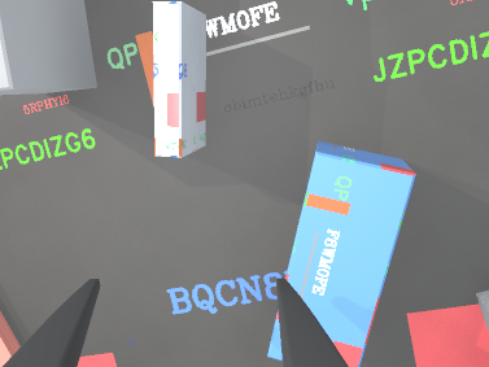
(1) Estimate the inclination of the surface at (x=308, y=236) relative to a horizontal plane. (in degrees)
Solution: 0 deg
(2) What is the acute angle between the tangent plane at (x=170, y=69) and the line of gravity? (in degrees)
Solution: 90 deg
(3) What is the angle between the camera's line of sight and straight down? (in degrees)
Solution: 15 deg
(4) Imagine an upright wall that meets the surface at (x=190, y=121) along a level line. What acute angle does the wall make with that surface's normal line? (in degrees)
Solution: 90 deg
